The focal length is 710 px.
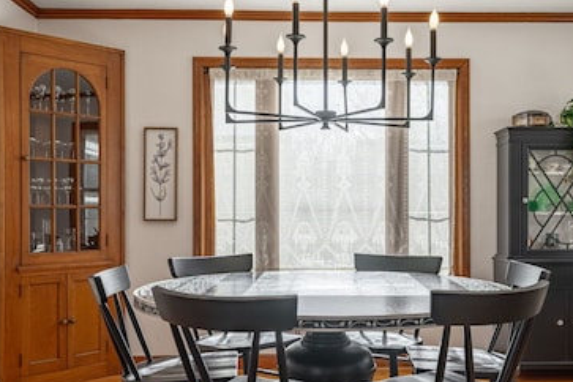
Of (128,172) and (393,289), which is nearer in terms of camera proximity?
(393,289)

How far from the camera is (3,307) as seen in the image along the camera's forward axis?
172 inches

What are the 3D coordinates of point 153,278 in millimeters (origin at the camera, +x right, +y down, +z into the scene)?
(-920, 613, 5015)

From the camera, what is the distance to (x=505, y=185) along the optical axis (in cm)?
466

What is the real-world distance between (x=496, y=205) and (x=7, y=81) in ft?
10.8

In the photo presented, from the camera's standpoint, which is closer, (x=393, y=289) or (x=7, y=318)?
(x=393, y=289)

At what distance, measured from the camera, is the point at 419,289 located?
2.79 meters

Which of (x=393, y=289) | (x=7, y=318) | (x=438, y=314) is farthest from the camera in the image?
(x=7, y=318)

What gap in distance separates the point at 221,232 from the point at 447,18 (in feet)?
7.20

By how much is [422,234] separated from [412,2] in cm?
159

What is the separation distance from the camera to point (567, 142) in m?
4.57

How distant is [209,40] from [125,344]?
279 cm

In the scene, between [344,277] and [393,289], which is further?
[344,277]

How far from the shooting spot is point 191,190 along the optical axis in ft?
16.4

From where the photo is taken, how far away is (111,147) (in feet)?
16.1

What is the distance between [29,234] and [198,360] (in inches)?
104

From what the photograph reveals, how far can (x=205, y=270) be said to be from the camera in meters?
3.69

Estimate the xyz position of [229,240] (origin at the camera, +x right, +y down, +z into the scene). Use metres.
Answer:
(-0.40, 0.35, 5.04)

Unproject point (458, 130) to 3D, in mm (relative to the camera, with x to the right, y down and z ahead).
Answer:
(1216, -428, 4970)

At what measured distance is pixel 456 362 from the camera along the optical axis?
301cm

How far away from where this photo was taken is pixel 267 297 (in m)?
2.14

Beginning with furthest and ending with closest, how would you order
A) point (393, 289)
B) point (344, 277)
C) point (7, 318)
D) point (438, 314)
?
1. point (7, 318)
2. point (344, 277)
3. point (393, 289)
4. point (438, 314)

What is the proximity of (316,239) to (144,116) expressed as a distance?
147cm
